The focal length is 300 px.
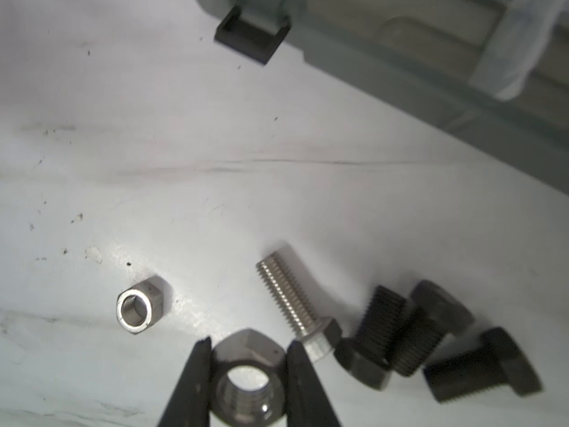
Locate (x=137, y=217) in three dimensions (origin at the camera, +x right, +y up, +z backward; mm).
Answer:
(-91, -2, -178)

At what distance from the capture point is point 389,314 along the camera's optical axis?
0.15 meters

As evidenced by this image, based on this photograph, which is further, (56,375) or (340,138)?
(56,375)

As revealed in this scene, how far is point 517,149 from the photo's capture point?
0.431ft

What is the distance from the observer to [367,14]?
158 millimetres

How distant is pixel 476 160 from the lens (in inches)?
6.27

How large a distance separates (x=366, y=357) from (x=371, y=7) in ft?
0.53

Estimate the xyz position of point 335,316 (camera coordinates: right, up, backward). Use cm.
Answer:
(2.5, -5.0, -17.0)

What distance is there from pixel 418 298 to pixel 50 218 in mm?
218

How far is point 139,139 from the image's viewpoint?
17.5 centimetres

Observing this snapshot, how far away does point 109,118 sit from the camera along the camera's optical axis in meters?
0.18

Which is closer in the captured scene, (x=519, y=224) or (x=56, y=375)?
(x=519, y=224)

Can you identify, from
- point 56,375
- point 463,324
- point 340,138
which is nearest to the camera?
point 463,324

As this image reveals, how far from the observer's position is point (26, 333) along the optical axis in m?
0.19

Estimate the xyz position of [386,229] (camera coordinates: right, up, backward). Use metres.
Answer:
(0.051, -0.007, -0.165)

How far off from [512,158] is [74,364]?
262 mm

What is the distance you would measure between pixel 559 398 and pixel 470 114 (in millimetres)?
131

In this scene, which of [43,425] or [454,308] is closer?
[454,308]

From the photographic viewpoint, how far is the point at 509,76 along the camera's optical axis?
10.7 centimetres

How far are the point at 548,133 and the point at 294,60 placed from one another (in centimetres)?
11.2

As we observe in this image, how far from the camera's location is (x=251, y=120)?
0.17m

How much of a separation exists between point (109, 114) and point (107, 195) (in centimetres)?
4.8

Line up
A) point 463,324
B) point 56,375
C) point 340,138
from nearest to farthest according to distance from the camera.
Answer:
point 463,324 < point 340,138 < point 56,375
